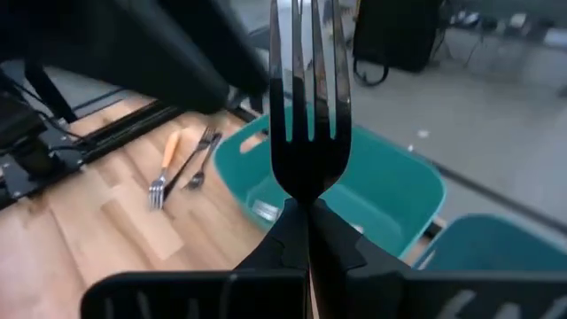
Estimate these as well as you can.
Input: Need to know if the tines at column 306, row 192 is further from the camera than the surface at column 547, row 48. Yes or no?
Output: No
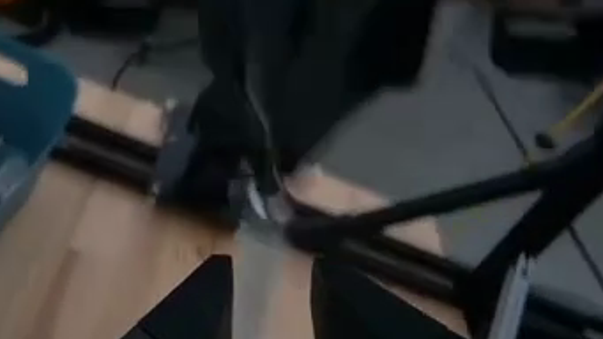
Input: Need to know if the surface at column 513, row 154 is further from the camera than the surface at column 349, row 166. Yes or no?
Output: Yes
